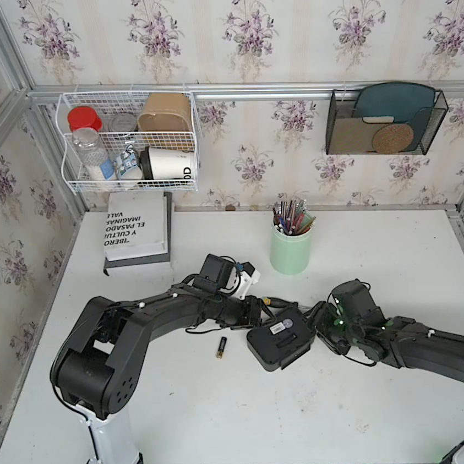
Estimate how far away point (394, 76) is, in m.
0.976
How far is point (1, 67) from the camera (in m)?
0.887
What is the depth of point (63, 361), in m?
0.504
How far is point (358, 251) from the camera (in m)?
1.124
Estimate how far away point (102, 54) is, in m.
0.924
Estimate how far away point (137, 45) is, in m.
0.910
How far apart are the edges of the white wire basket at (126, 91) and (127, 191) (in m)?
0.235
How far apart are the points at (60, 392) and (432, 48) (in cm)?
99.8
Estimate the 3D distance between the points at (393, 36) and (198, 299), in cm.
72.7
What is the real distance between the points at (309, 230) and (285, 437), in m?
0.459
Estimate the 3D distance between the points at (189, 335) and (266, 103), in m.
0.609
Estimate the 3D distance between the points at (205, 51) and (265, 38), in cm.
14.1
